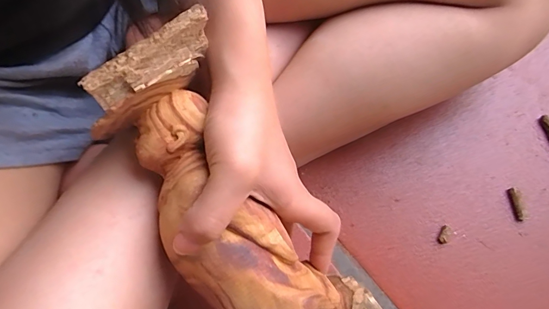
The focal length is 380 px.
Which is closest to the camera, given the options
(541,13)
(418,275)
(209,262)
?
(209,262)

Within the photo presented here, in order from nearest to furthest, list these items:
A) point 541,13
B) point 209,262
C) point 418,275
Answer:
point 209,262, point 541,13, point 418,275

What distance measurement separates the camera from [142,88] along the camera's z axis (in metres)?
0.19

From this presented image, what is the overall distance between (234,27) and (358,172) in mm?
200

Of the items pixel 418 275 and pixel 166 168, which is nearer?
pixel 166 168

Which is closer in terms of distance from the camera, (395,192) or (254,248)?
(254,248)

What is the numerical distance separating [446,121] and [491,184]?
72 millimetres

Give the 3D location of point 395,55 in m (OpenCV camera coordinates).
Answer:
(0.087, -0.072, 0.270)

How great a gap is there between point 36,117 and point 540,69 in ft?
1.56

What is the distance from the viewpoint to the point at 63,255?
0.659 ft

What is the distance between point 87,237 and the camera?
210 mm

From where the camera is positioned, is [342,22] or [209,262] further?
[342,22]

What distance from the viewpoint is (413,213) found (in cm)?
34.8

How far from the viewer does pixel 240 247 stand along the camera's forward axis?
21.1 centimetres

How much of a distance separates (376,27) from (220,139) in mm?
157

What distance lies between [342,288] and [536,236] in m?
0.22

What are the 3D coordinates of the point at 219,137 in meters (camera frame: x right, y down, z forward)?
(-0.029, -0.009, 0.196)

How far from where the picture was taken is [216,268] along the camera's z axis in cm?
20.8

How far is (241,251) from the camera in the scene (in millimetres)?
211

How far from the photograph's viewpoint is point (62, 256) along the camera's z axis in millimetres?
200

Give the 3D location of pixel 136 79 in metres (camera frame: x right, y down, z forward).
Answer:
(-0.071, -0.038, 0.190)

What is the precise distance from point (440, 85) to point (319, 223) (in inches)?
5.62

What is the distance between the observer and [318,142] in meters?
0.30
